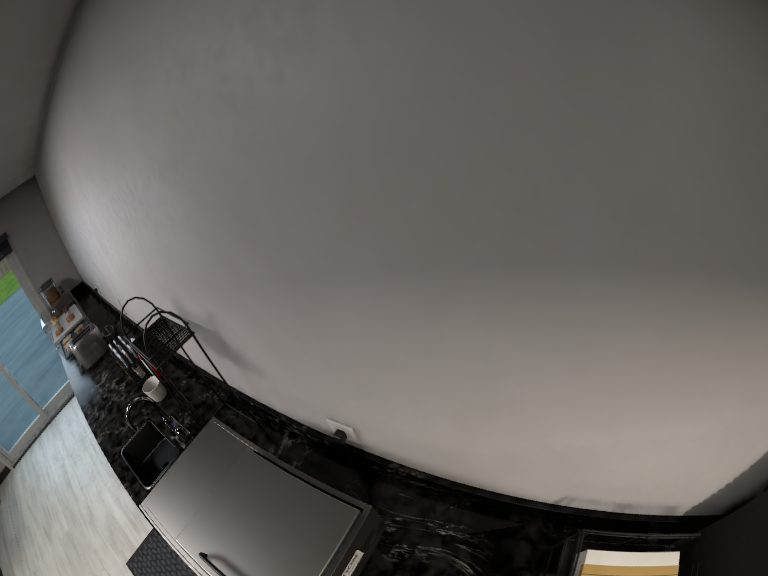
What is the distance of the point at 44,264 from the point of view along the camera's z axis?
205.7 centimetres

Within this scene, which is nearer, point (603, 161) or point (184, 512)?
point (603, 161)

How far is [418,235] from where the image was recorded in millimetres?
338

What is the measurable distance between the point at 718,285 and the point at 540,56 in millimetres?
278

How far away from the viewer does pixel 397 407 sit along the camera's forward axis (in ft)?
1.908

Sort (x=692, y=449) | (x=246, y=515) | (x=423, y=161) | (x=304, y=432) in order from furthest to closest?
(x=304, y=432) > (x=246, y=515) > (x=692, y=449) > (x=423, y=161)

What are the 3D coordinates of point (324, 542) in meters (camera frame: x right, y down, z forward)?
(-0.105, 0.449, 0.431)

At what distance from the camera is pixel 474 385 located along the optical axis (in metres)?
0.443

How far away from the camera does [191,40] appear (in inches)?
11.45

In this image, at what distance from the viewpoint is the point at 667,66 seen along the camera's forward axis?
0.428 feet

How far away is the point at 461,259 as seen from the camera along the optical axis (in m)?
0.331

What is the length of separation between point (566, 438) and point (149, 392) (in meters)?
1.543

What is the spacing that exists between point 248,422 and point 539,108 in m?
1.246

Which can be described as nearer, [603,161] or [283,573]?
[603,161]

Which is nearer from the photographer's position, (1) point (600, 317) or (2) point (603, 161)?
(2) point (603, 161)

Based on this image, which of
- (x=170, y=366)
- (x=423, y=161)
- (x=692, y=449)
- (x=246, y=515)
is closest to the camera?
(x=423, y=161)

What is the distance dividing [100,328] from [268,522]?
2407mm

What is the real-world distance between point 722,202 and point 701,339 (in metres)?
0.163

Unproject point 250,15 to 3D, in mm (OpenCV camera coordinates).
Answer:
(-152, -310, 246)

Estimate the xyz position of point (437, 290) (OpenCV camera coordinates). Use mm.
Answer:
(63, 3, 371)

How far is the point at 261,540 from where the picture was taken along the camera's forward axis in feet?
1.422

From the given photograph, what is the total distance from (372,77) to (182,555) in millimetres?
869

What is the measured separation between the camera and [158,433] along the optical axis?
1.122 meters
